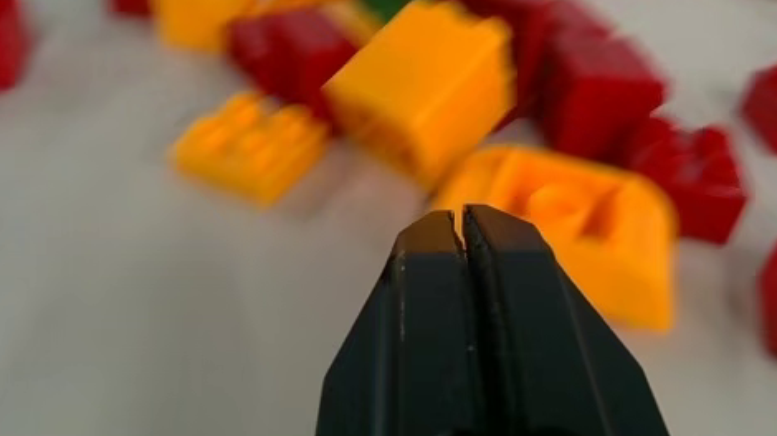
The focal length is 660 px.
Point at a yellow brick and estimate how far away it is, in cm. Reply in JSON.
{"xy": [429, 88], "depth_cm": 16.7}
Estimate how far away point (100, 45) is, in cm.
22.9
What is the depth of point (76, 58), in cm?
22.2
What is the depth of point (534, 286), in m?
0.070
